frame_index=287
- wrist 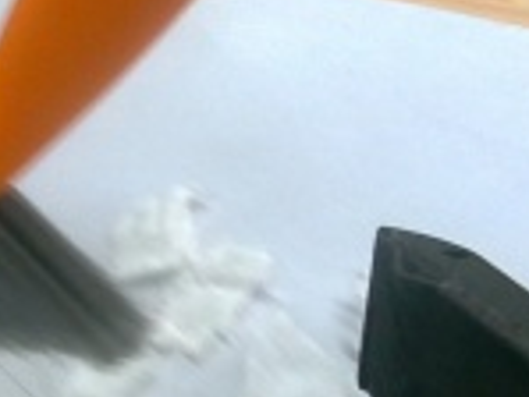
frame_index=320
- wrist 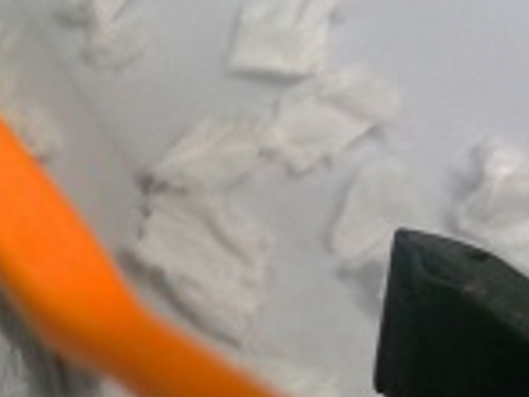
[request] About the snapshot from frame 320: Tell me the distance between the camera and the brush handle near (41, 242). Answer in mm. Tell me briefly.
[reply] The depth at the brush handle near (41, 242) is 152 millimetres.
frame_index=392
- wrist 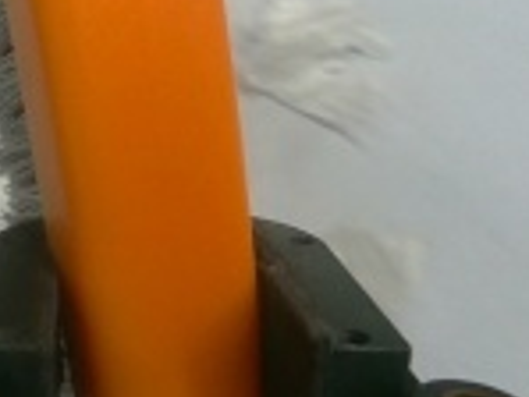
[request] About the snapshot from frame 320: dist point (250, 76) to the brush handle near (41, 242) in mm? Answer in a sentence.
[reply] The vector from point (250, 76) to the brush handle near (41, 242) has a length of 180 millimetres.
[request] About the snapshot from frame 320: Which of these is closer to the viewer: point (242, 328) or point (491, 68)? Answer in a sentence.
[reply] Between point (242, 328) and point (491, 68), the one closer to the camera is point (242, 328).
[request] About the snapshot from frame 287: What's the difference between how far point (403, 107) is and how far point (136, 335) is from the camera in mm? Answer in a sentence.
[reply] Point (403, 107) is farther from the camera than point (136, 335) by 95 millimetres.
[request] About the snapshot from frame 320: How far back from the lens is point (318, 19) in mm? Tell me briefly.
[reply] Point (318, 19) has a depth from the camera of 339 millimetres.
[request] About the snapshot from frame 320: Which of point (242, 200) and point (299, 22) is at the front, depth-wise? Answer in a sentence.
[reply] Point (242, 200) and point (299, 22) differ in depth, and the closer of them is point (242, 200).
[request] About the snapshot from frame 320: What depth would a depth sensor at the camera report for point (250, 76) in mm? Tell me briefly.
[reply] The camera is separated from point (250, 76) by 318 millimetres.
